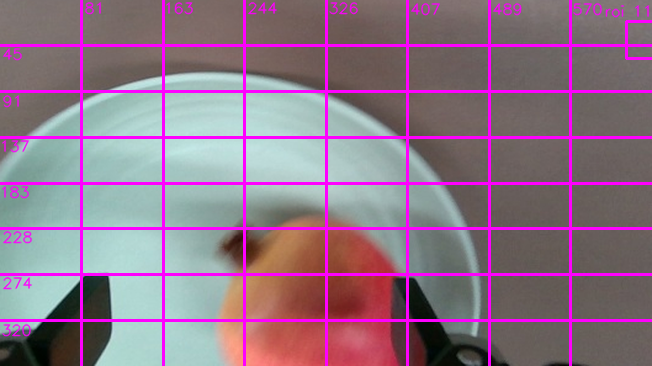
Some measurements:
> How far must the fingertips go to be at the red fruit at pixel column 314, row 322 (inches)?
The fingertips are 1.0 inches from the red fruit at pixel column 314, row 322.
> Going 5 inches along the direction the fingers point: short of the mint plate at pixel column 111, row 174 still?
Nope
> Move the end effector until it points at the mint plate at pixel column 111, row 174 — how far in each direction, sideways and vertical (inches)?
You'd go 2.6 inches left and 1.1 inches up.
